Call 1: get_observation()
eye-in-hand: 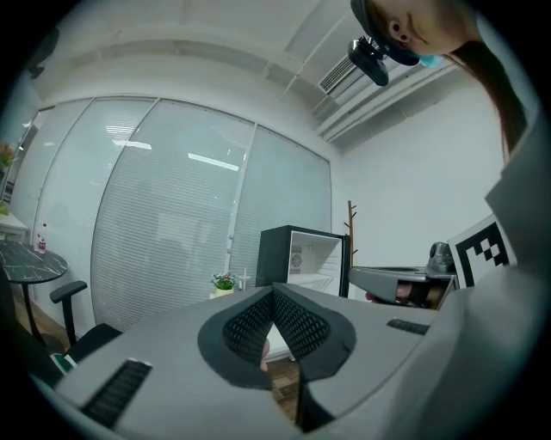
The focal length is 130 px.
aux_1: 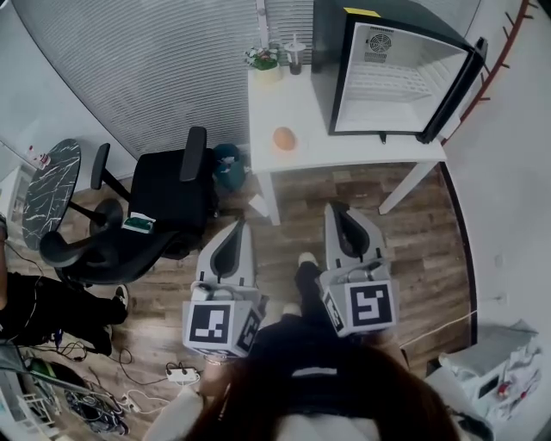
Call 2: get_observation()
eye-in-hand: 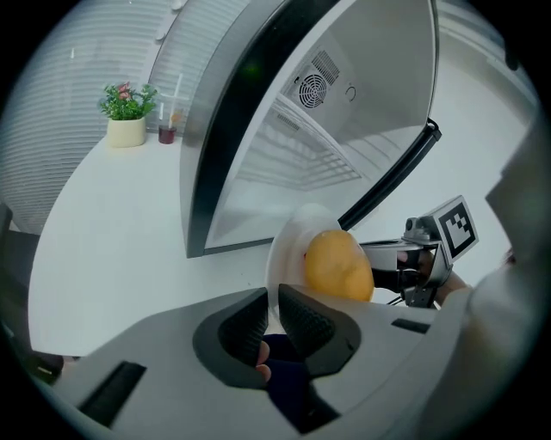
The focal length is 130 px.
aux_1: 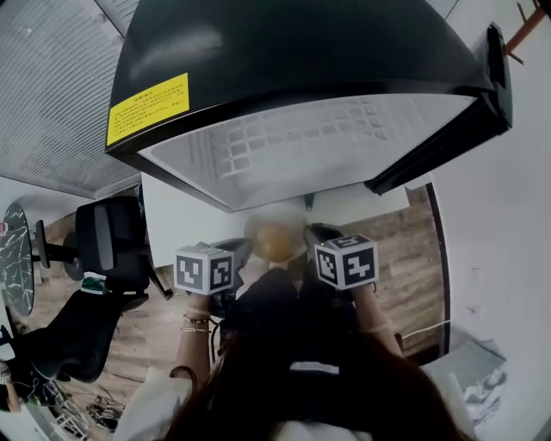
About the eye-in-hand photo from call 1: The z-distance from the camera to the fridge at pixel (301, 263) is 32.6 inches.
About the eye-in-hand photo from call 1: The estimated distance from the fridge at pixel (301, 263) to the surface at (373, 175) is 53.3 inches.
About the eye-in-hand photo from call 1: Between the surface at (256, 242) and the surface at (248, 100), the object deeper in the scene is the surface at (248, 100).
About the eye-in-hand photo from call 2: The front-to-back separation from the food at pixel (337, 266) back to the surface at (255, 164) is 8.9 inches.
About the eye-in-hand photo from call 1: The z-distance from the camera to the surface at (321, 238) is 27.6 inches.
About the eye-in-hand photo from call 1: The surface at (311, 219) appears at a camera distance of 52.5 inches.
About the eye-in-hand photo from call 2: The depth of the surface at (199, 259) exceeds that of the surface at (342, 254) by 2.8 inches.
